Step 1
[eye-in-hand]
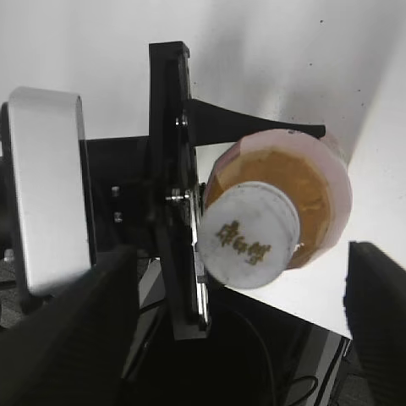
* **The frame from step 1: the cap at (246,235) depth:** 4 inches
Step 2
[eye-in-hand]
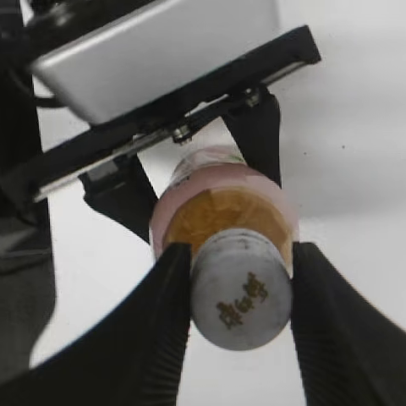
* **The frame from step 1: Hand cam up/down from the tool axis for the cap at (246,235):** up
